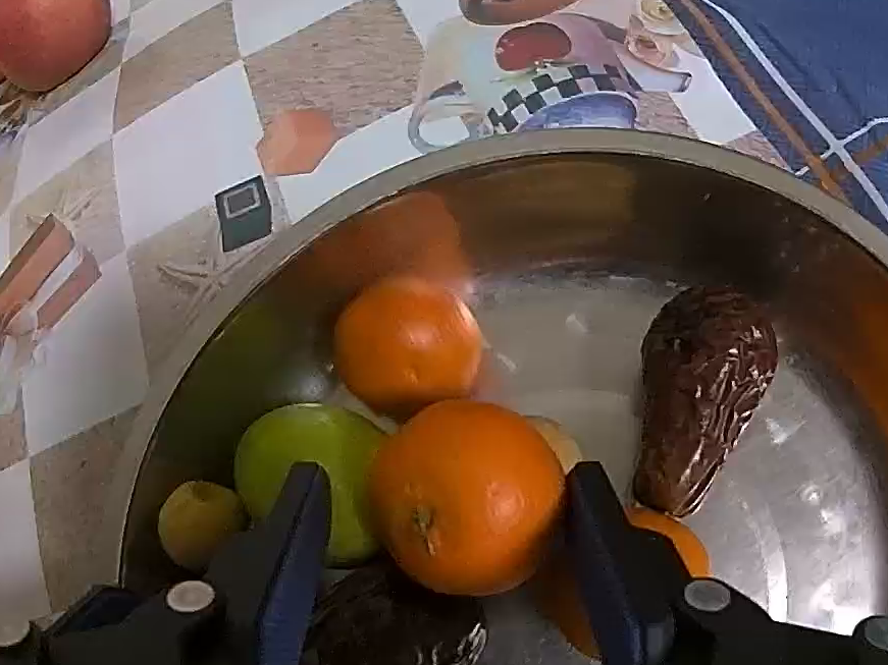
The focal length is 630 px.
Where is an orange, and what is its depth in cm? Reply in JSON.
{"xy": [466, 497], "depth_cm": 10.7}
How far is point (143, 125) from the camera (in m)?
0.23
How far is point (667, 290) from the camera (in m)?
0.16
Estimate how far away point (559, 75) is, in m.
0.20
